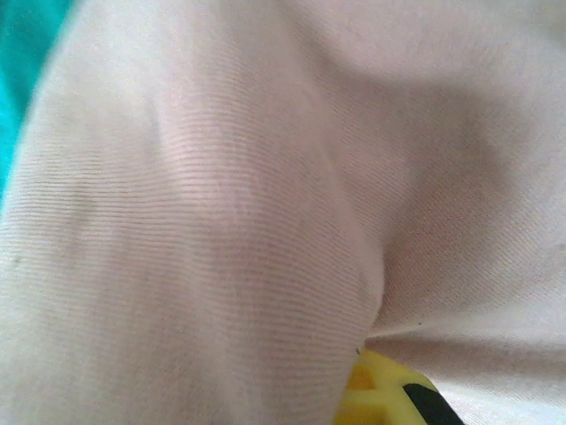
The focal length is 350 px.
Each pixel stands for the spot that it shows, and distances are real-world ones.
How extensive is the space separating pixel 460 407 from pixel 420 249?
0.061 m

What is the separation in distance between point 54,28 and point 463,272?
0.151 meters

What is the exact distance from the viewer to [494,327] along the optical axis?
117 millimetres

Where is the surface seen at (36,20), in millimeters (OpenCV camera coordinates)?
(-76, -59, 107)

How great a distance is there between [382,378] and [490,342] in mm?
76

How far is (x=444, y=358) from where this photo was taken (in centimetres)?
12.0

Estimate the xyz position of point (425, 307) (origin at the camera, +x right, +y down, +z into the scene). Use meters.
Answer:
(0.047, 0.031, 0.115)

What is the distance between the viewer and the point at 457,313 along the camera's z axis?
115 mm

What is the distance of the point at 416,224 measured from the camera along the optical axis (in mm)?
116

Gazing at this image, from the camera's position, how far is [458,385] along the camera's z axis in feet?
0.399

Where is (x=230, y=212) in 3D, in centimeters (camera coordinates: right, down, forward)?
(-1.0, 0.0, 6.9)

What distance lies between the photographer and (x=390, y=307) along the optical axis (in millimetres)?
114

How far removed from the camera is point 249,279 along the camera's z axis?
6.4 cm

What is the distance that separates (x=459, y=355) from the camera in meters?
0.120

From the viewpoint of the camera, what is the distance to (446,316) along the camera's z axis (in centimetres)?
11.5
